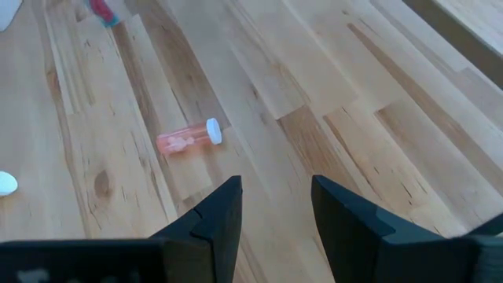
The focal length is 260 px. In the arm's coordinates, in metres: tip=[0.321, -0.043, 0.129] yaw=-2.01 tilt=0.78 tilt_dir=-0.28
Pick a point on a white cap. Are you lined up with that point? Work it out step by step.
White cap: at (212, 123)
Going straight down, the gripper lands at: (291, 221)
Offset right in the picture ≈ -0.075 m
Offset up in the picture ≈ 0.094 m
Picture right, in the arm's axes = (cos(yaw), sin(yaw)) = (cos(-2.01), sin(-2.01)) = (-0.425, -0.905)
Picture up, in the arm's axes = (-sin(yaw), cos(yaw)) = (0.905, -0.425)
Move = offset right × picture right + offset up × picture up = -0.075 × (-0.425, -0.905) + 0.094 × (0.905, -0.425) = (0.117, 0.028) m
Target = tip + move = (0.321, -0.043) + (0.117, 0.028) = (0.438, -0.015) m
Length of the move = √(0.117² + 0.028²) = 0.120 m
Lined up (within 0.02 m)? 0.120 ≥ 0.02, so no
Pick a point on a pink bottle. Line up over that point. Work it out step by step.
Pink bottle: at (200, 134)
Going straight down, the gripper lands at: (291, 221)
Offset right in the picture ≈ -0.095 m
Offset up in the picture ≈ 0.091 m
Picture right, in the arm's axes = (cos(yaw), sin(yaw)) = (cos(-2.01), sin(-2.01)) = (-0.425, -0.905)
Picture up, in the arm's axes = (-sin(yaw), cos(yaw)) = (0.905, -0.425)
Move = offset right × picture right + offset up × picture up = -0.095 × (-0.425, -0.905) + 0.091 × (0.905, -0.425) = (0.123, 0.047) m
Target = tip + move = (0.321, -0.043) + (0.123, 0.047) = (0.444, 0.004) m
Length of the move = √(0.123² + 0.047²) = 0.132 m
Already lined up (within 0.02 m)? 0.132 ≥ 0.02, so no
